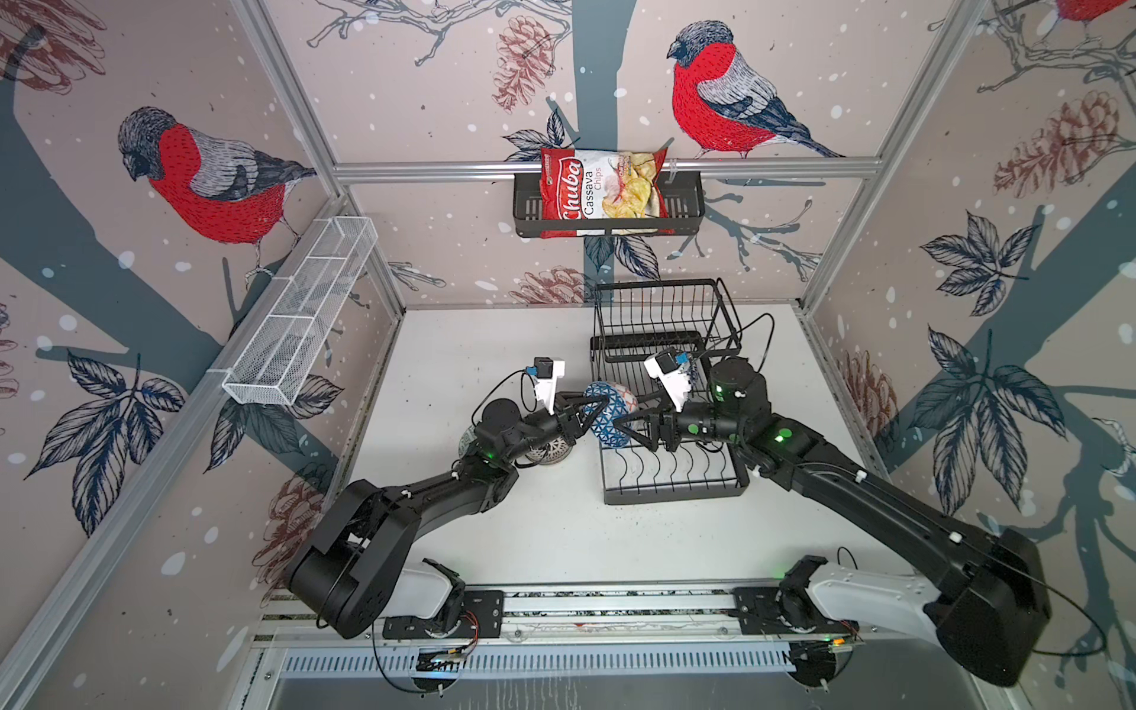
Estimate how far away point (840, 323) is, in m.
1.127
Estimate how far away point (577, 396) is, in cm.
75.7
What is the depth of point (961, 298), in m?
0.749
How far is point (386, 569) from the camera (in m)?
0.435
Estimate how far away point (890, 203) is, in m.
0.964
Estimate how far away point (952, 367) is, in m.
0.778
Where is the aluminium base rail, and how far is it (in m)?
(667, 602), 1.329 m
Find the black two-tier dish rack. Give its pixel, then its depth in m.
(634, 472), 0.915 m
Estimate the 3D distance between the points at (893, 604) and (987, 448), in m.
0.390
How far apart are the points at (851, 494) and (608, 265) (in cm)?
83.1
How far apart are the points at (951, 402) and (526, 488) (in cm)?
82.2
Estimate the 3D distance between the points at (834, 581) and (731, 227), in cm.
79.5
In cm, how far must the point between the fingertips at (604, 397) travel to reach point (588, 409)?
3.7
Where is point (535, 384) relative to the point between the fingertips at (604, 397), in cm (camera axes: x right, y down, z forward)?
-11.7, -2.8, -5.3
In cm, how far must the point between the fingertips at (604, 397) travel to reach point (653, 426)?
14.4
